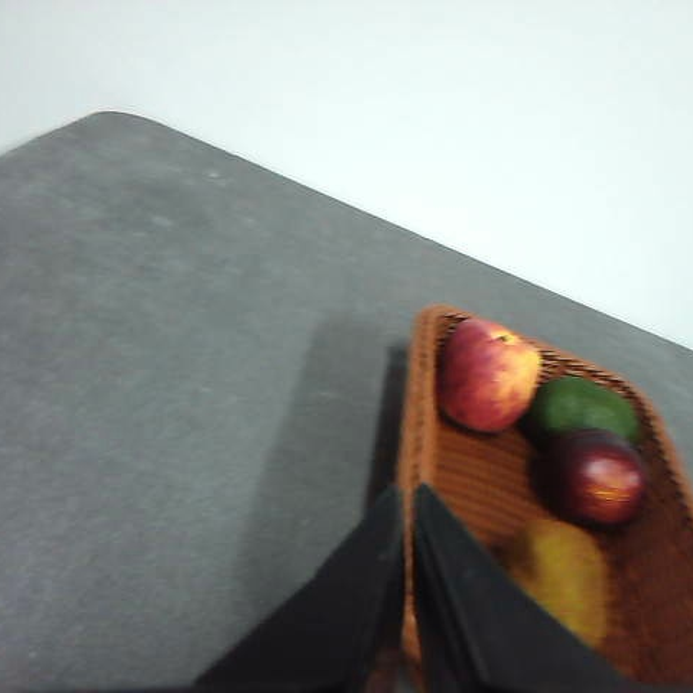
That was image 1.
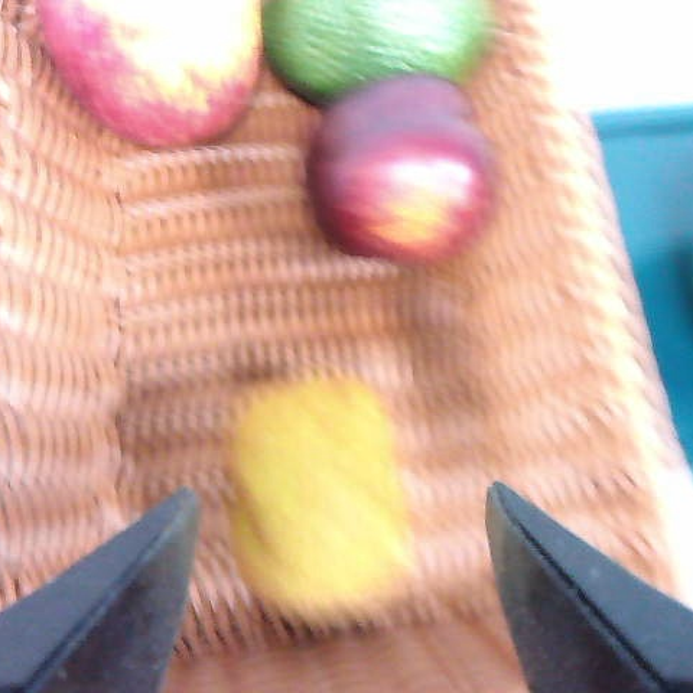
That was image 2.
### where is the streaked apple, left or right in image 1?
right

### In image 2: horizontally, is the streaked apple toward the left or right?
left

